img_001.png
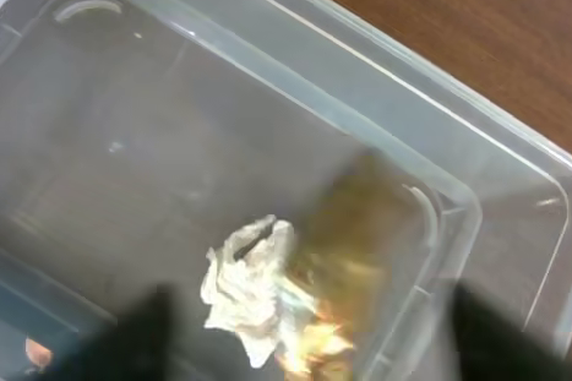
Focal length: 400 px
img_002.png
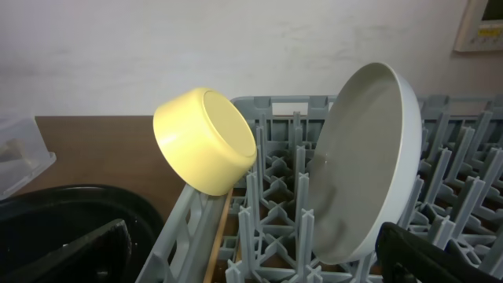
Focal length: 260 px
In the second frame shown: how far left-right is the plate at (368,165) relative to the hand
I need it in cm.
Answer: right 11.0
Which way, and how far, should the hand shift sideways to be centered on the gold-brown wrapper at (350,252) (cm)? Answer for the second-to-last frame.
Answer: right 2.4
